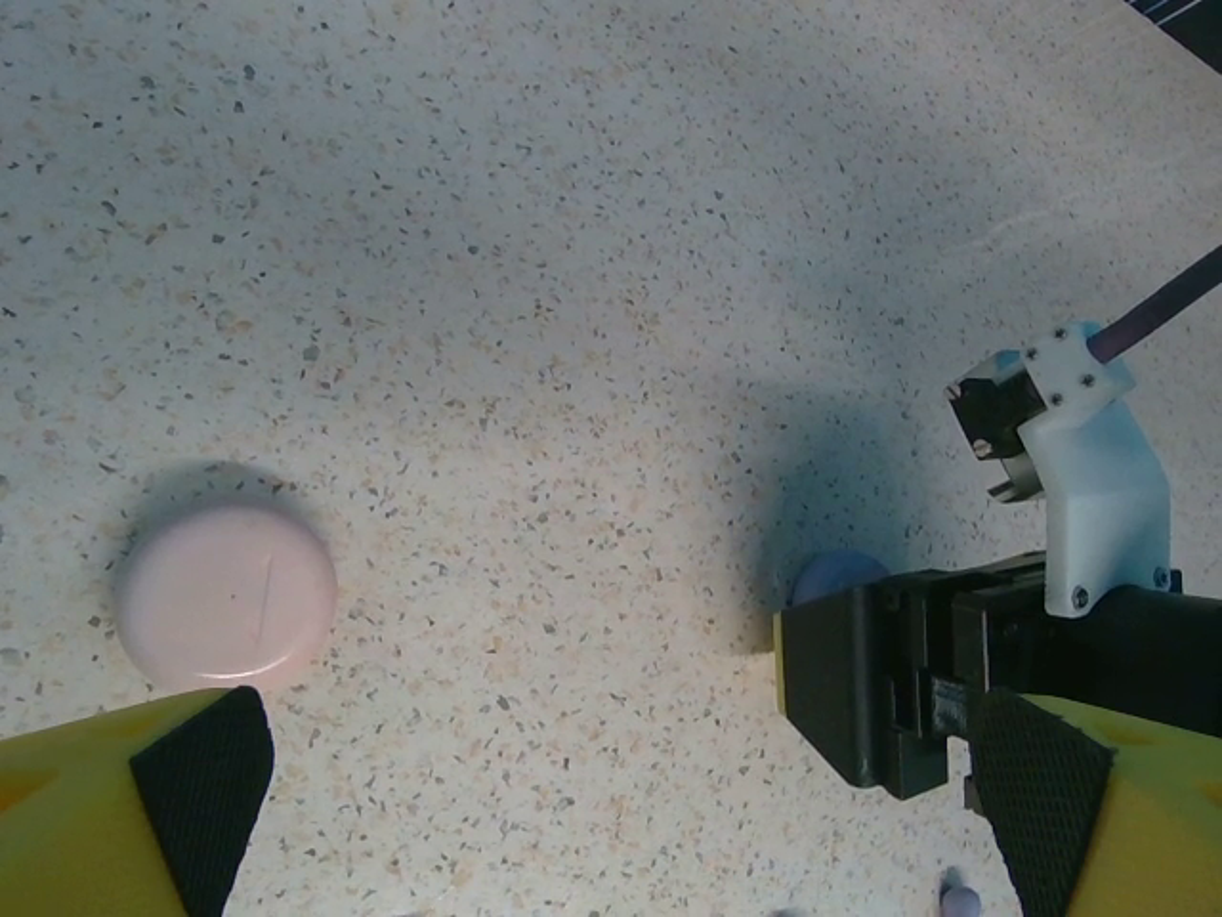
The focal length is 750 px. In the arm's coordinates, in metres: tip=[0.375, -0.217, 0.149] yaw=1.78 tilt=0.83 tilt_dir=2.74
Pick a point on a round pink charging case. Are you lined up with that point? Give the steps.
Round pink charging case: at (224, 597)
Spot straight below the gripper: (367, 651)
Error right in the picture ≈ -0.039 m
Error up in the picture ≈ 0.015 m
Picture right, in the arm's axes = (cos(yaw), sin(yaw)) = (cos(1.78), sin(1.78)) = (-0.208, 0.978)
Picture up, in the arm's axes = (-sin(yaw), cos(yaw)) = (-0.978, -0.208)
Move = error right × picture right + error up × picture up = -0.039 × (-0.208, 0.978) + 0.015 × (-0.978, -0.208) = (-0.007, -0.041) m
Target = tip + move = (0.375, -0.217) + (-0.007, -0.041) = (0.368, -0.258) m
Distance to move = √((-0.007)² + (-0.041)²) = 0.042 m
Lined up (within 0.02 m)? 0.042 ≥ 0.02, so no
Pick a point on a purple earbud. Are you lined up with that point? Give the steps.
Purple earbud: at (963, 891)
Spot straight below the gripper: (367, 651)
Error right in the picture ≈ 0.247 m
Error up in the picture ≈ -0.108 m
Picture right, in the arm's axes = (cos(yaw), sin(yaw)) = (cos(1.78), sin(1.78)) = (-0.208, 0.978)
Picture up, in the arm's axes = (-sin(yaw), cos(yaw)) = (-0.978, -0.208)
Move = error right × picture right + error up × picture up = 0.247 × (-0.208, 0.978) + (-0.108) × (-0.978, -0.208) = (0.054, 0.264) m
Target = tip + move = (0.375, -0.217) + (0.054, 0.264) = (0.429, 0.047) m
Distance to move = √(0.054² + 0.264²) = 0.269 m
Lined up (within 0.02 m)? 0.269 ≥ 0.02, so no
